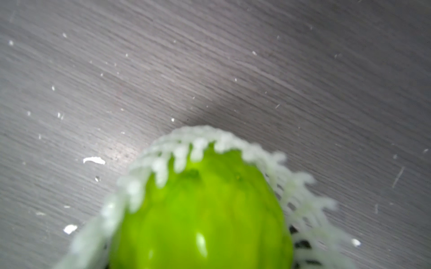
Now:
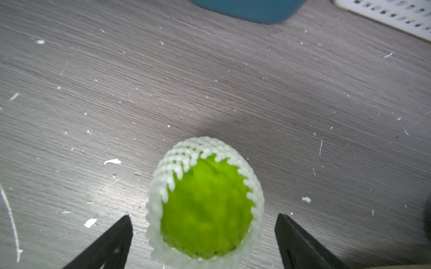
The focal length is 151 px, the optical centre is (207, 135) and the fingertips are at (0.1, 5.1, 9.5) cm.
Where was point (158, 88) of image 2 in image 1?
[160, 58]
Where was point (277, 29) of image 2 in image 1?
out of view
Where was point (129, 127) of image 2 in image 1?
[116, 115]
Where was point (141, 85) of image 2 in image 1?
[134, 50]
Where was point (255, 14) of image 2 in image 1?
out of view
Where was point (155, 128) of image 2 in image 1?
[152, 121]
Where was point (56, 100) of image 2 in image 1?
[9, 64]
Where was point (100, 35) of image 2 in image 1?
out of view
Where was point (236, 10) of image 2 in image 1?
out of view
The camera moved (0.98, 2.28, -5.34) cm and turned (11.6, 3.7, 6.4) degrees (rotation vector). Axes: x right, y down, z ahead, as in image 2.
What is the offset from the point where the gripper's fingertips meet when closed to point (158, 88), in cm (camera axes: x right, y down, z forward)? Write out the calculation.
Same point in image 1: (160, 58)
Lens distortion: small
Corrected for the turn = (160, 58) rotated by (-11.6, -3.7, -6.4) degrees = (147, 98)
Parallax in x = 147 - 158 = -11 px
Pixels from centre = 147 - 207 = -60 px
Depth = (focal length · move right - pixels from centre · move ahead) / parallax = (151 · 0.98 - (-60) · (-5.34)) / (-11) = (147.98 - 320.4) / (-11) = -172.42 / (-11) = 15.7 cm
Right of the camera ≈ -5.1 cm
Down from the camera ≈ -4.5 cm
From the fingertips = (right, down, depth) - fingertips = (-5.1, -4.5, 15.7) - (0.1, 5.1, 9.5) = (-5.2, -9.6, 6.2) cm
Between the fingers? no
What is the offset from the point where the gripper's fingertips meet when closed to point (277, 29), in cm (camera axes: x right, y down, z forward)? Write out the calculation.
Same point in image 1: out of view, so can't triangulate
Estimated depth ≈ 16.5 cm
Right of the camera ≈ 7.6 cm
Down from the camera ≈ -10.9 cm
From the fingertips = (right, down, depth) - fingertips = (7.6, -10.9, 16.5) - (0.1, 5.1, 9.5) = (7.5, -16.0, 7.0) cm
Between the fingers? no
